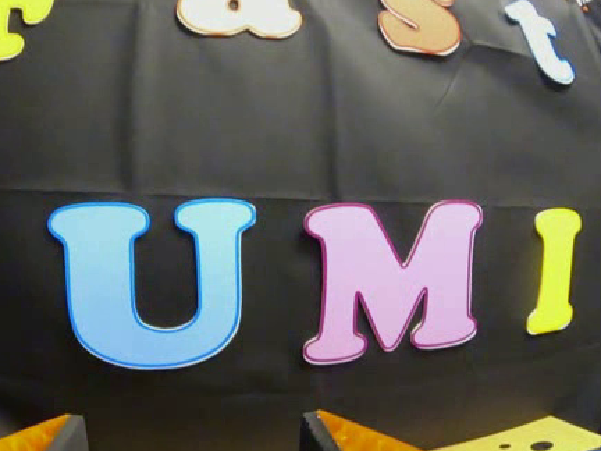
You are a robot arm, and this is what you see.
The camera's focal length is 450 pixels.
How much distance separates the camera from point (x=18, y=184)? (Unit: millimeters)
Its depth is about 652 millimeters.
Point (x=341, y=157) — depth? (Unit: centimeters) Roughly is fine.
Point (x=341, y=157) sits about 80 centimeters away.
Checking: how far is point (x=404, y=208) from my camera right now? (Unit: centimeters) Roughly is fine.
It's 83 centimeters away.
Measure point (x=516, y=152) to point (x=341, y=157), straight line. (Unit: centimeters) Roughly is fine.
I get 43 centimeters.
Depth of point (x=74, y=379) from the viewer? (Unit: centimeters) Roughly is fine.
Close to 68 centimeters.
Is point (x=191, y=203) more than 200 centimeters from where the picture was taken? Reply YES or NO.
NO.
